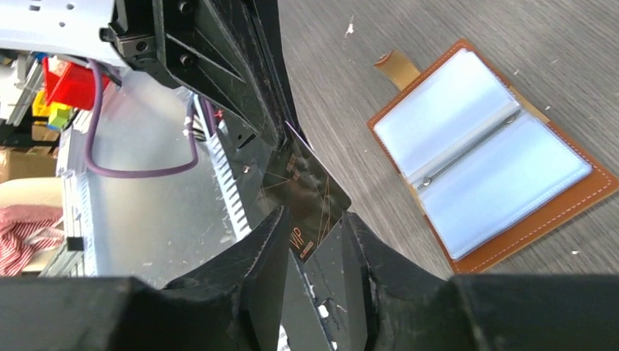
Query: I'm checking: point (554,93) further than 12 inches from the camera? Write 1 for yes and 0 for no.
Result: 0
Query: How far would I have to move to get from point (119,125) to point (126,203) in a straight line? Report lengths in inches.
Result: Straight line: 6.4 inches.
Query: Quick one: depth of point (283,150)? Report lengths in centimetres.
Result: Around 18.4 centimetres.
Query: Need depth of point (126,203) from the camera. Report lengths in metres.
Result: Roughly 0.592 metres from the viewpoint.
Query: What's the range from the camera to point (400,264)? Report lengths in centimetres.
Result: 8.5 centimetres.
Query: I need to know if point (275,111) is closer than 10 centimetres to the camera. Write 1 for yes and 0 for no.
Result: 0
